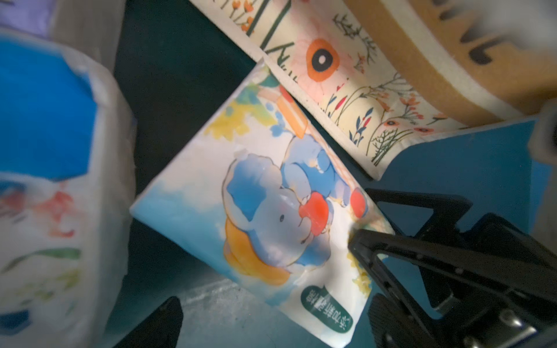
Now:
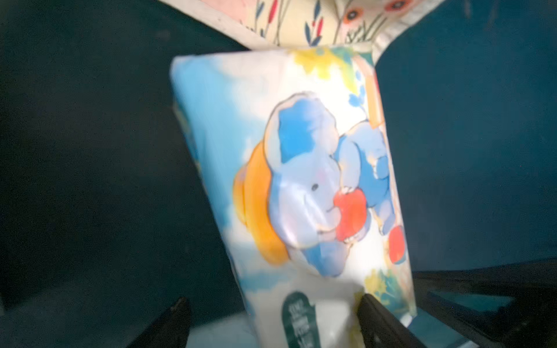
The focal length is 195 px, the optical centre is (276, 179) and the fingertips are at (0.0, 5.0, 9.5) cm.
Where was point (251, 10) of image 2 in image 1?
[326, 98]
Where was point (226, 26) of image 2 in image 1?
[309, 105]
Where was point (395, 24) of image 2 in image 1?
[417, 137]
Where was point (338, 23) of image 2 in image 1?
[380, 123]
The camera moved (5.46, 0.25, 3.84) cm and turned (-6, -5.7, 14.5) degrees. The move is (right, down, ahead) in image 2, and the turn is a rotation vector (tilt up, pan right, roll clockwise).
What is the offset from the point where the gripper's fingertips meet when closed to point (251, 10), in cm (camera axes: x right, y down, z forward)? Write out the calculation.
Match in image 1: (326, 98)
Lens distortion: small
Without the rotation = (326, 98) rotated by (6, 5.7, -14.5) degrees = (324, 57)
Disparity in x = 324 − 251 = 73 px
Pixels from centre = 324 − 276 = 48 px
Depth = (focal length × move right − pixels from centre × move ahead) / disparity = (195 × 5.46 − 48 × 3.84) / 73 = (1064.7 − 184.32) / 73 = 880.38 / 73 = 12.1 cm
Right of the camera ≈ -1.5 cm
Down from the camera ≈ -9.8 cm
From the fingertips = (right, down, depth) − fingertips = (-1.5, -9.8, 12.1) − (0.0, 5.0, 9.5) = (-1.5, -14.8, 2.6) cm
If I closed now, would that point be between the fingertips? no
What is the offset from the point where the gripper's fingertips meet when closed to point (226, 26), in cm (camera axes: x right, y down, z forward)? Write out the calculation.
Match in image 1: (309, 105)
Lens distortion: small
Without the rotation = (309, 105) rotated by (6, 5.7, -14.5) degrees = (308, 70)
Disparity in x = 308 − 226 = 82 px
Pixels from centre = 308 − 276 = 32 px
Depth = (focal length × move right − pixels from centre × move ahead) / disparity = (195 × 5.46 − 32 × 3.84) / 82 = (1064.7 − 122.88) / 82 = 941.82 / 82 = 11.5 cm
Right of the camera ≈ -2.9 cm
Down from the camera ≈ -8.5 cm
From the fingertips = (right, down, depth) − fingertips = (-2.9, -8.5, 11.5) − (0.0, 5.0, 9.5) = (-2.9, -13.5, 2.0) cm
If I closed now, would that point be between the fingertips? no
